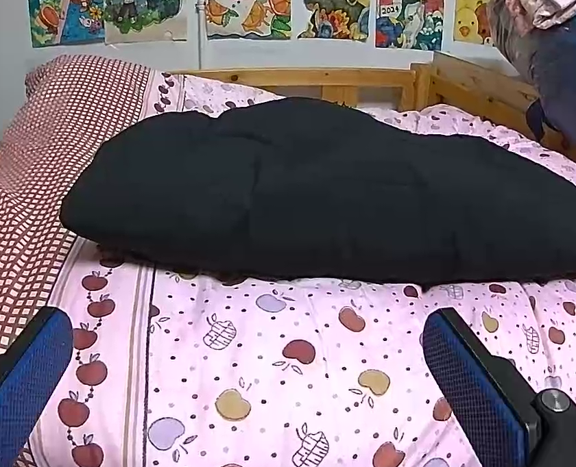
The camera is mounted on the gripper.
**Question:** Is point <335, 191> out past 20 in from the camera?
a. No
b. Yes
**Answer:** a

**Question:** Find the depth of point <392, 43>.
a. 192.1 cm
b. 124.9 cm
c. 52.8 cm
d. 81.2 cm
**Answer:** b

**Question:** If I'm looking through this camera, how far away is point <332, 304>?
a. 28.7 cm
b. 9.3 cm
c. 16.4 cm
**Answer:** a

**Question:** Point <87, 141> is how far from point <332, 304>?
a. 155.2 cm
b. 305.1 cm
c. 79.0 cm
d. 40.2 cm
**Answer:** d

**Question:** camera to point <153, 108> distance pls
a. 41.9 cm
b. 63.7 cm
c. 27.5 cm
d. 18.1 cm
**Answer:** b

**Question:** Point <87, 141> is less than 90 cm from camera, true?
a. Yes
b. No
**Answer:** a

